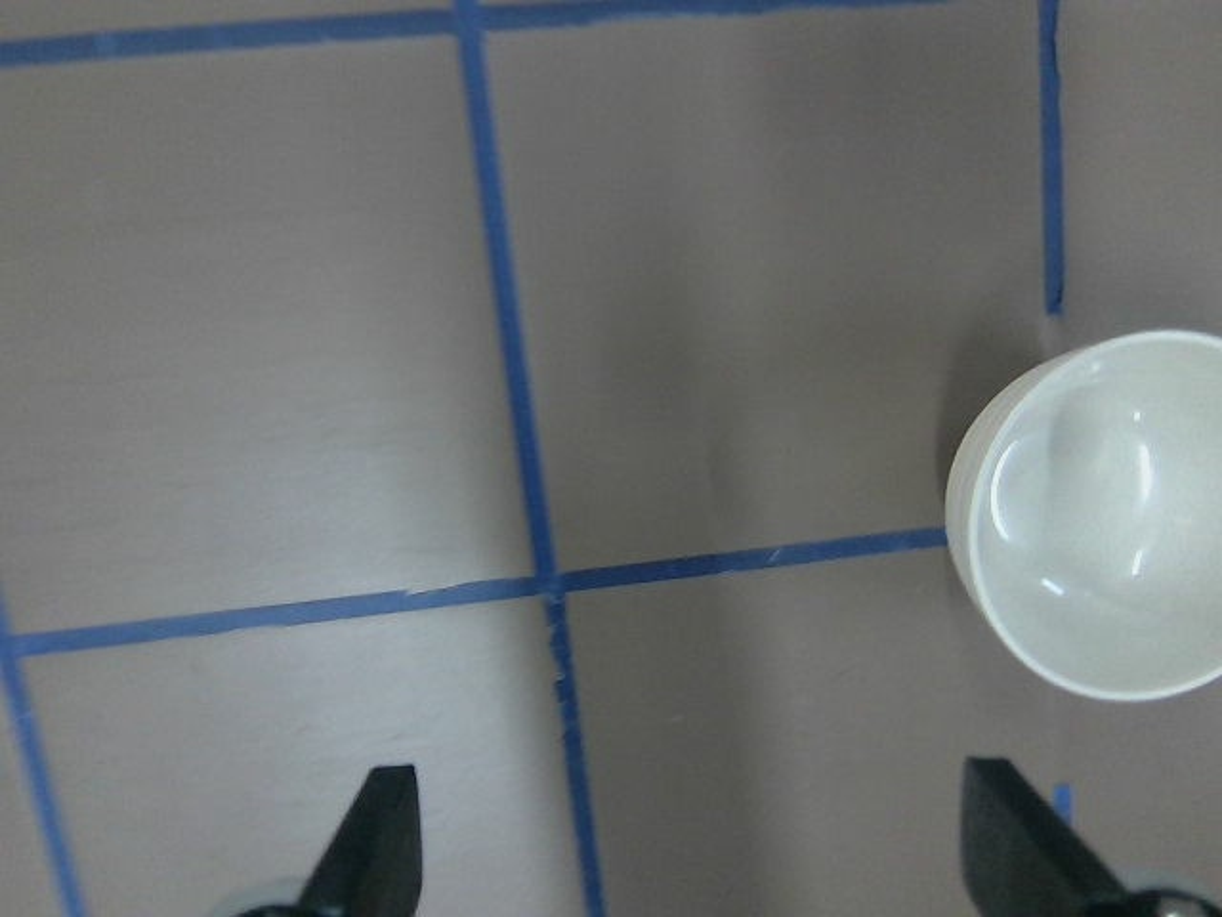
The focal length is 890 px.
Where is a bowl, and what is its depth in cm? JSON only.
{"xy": [1083, 491], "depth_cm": 41.1}
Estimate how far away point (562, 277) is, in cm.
37.7
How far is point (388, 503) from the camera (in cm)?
38.6
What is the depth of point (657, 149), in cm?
37.2
